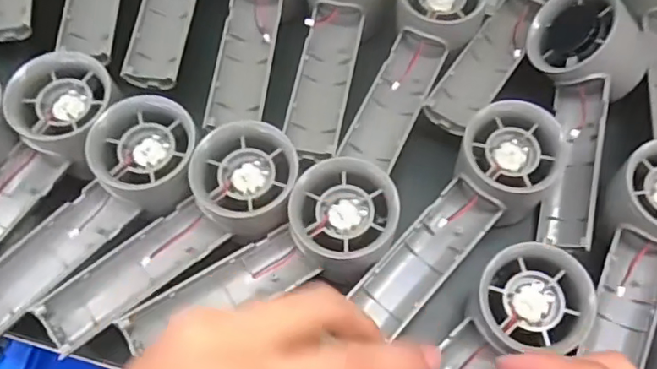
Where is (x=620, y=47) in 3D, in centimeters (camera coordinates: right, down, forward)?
(17.6, -8.2, 31.8)

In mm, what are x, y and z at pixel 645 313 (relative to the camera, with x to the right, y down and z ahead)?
(173, 70, 275)

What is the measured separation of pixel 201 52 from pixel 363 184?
5.66 inches

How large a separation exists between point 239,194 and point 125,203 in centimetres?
6.7

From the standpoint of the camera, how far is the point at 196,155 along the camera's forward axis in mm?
301

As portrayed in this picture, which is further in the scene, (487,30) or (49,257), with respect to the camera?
(487,30)

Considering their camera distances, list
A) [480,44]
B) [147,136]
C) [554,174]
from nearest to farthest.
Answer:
[554,174]
[147,136]
[480,44]

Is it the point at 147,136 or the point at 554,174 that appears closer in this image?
the point at 554,174

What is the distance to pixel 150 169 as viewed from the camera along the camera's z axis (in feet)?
1.017

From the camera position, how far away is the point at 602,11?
31.3 centimetres

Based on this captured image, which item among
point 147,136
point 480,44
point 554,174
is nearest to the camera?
point 554,174

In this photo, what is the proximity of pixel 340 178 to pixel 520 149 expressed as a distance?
4.08 inches

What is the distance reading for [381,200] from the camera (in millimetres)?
294

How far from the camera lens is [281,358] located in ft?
0.591

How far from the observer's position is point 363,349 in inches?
7.58

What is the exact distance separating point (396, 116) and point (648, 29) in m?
0.177

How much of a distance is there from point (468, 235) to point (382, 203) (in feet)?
0.186

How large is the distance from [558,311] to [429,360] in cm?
9.7

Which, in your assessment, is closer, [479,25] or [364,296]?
[364,296]

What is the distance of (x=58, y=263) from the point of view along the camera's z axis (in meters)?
0.317

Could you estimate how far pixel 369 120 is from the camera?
345 mm

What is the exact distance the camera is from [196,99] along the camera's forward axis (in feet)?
1.138

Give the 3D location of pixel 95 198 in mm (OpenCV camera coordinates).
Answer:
(-132, 9, 324)
